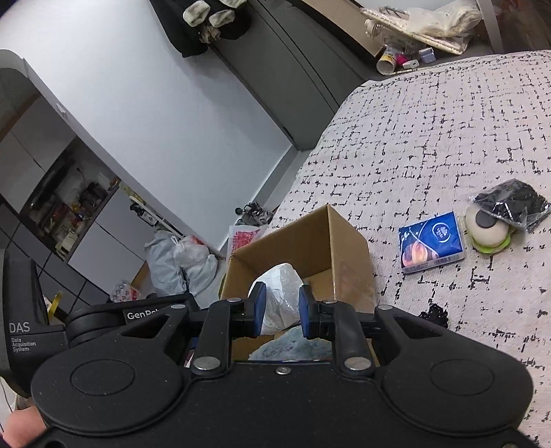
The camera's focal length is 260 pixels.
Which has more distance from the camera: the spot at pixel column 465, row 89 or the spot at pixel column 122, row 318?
the spot at pixel column 465, row 89
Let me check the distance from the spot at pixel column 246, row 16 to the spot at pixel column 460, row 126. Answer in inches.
approx. 48.8 inches
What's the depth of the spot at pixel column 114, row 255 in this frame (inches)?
approx. 78.8 inches
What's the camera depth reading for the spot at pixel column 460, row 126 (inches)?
approx. 12.4 inches
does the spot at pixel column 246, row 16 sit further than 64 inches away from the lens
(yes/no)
no
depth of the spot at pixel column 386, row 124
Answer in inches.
approx. 17.9 inches
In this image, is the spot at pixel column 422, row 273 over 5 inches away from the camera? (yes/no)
yes
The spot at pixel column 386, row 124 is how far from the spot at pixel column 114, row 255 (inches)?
approx. 94.2 inches
